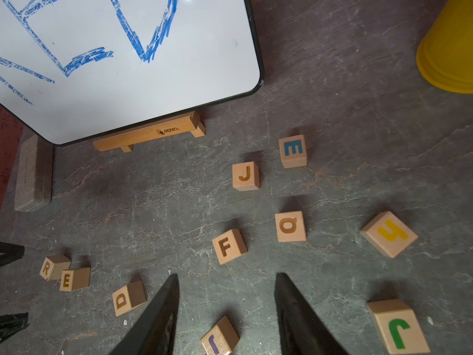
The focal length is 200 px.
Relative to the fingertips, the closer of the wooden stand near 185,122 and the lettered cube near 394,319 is the lettered cube.
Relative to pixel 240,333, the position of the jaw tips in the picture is higher.
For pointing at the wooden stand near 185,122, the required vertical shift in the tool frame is up.
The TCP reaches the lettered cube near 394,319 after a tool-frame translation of 6 inches to the right, 4 inches down and 2 inches forward.
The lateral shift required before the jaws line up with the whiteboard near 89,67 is 7 inches to the left.
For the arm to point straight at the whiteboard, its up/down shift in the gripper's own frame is 3 inches up.
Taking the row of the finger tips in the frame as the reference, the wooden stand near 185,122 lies above it.
